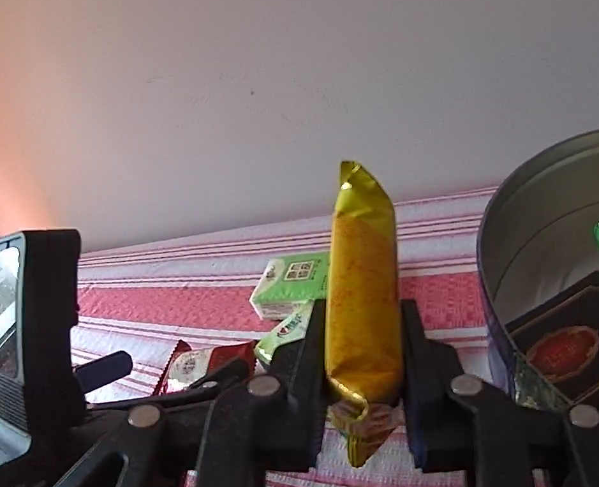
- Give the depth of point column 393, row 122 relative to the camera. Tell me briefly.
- Roughly 0.318 m.
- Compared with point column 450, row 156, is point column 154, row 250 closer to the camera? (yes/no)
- no
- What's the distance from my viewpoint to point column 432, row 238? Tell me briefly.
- Roughly 0.297 m.
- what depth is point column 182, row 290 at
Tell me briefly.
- 0.369 m or so.
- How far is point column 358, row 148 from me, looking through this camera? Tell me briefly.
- Depth: 0.343 m.
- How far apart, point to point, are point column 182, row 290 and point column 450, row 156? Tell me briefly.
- About 0.280 m.
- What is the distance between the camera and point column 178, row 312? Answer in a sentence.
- I'd say 0.338 m.
